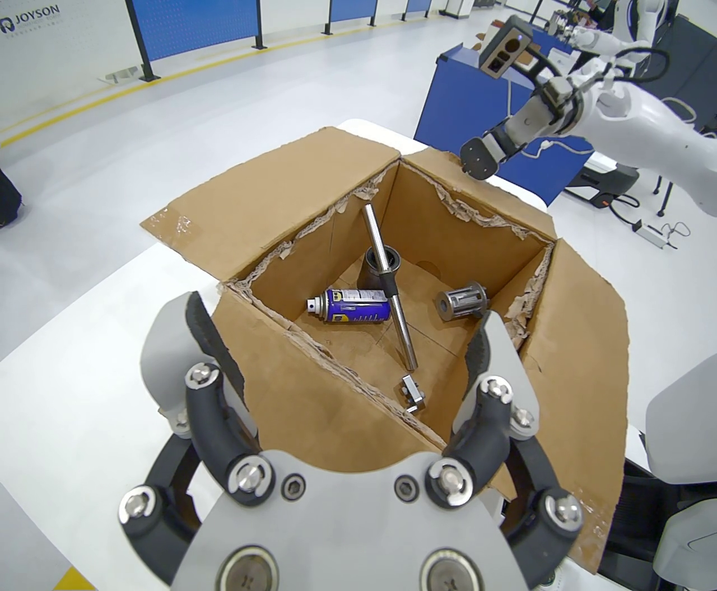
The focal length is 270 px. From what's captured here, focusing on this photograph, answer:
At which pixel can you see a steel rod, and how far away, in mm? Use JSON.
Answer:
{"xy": [389, 285], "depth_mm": 352}

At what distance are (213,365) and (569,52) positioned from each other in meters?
3.030

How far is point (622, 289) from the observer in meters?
1.594

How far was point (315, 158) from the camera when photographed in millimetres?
321

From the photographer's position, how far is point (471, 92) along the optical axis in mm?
912

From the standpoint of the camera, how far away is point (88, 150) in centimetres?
157.0

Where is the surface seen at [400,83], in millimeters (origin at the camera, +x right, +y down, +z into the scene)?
(593, -2491, 2944)

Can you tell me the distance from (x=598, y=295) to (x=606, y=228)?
2460mm

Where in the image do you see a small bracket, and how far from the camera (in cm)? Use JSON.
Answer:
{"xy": [411, 393], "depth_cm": 32.4}

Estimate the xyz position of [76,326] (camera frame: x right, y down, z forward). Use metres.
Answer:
(-0.356, 0.032, 0.330)

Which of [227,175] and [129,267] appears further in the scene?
[129,267]

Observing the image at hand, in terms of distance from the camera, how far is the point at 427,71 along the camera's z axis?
329.0 cm

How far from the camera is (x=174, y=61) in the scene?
2.364 meters

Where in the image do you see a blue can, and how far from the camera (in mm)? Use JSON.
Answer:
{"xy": [350, 305], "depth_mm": 351}

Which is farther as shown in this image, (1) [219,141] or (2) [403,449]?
(1) [219,141]

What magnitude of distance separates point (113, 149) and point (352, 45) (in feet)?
11.739

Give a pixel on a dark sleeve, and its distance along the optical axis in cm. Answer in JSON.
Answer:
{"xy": [373, 270], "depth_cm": 36.2}

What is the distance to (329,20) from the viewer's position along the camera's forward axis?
11.574 feet

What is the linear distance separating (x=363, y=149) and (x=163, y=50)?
319.8 centimetres

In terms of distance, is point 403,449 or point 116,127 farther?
point 116,127

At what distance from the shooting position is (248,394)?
20.3 cm
